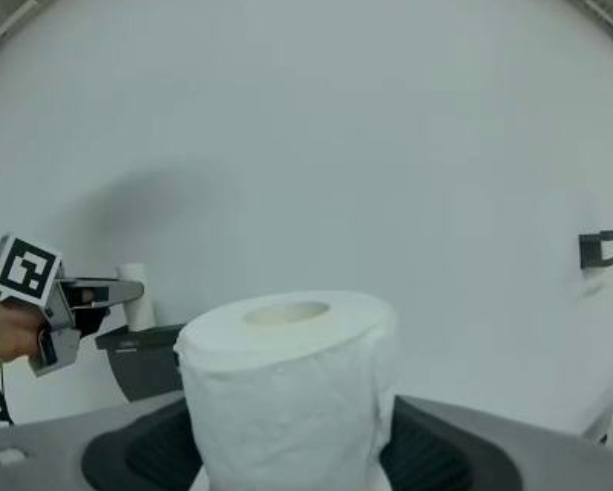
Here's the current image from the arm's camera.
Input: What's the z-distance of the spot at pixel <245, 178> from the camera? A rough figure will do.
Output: The z-distance from the camera to the spot at pixel <245, 178> is 392 millimetres.
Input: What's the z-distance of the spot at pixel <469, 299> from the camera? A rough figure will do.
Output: The z-distance from the camera to the spot at pixel <469, 299> is 400 millimetres.
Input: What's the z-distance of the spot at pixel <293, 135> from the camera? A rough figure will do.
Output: The z-distance from the camera to the spot at pixel <293, 135> is 403 millimetres.
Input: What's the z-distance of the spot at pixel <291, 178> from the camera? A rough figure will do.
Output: The z-distance from the camera to the spot at pixel <291, 178> is 397 millimetres.
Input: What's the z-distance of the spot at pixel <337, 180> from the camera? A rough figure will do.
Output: The z-distance from the camera to the spot at pixel <337, 180> is 401 millimetres.
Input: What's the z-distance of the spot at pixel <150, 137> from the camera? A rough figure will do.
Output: The z-distance from the camera to the spot at pixel <150, 137> is 389 millimetres.
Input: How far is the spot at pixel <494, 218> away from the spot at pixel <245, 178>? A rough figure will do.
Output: The real-world distance between the spot at pixel <494, 218> and the spot at pixel <245, 178> is approximately 492 millimetres.
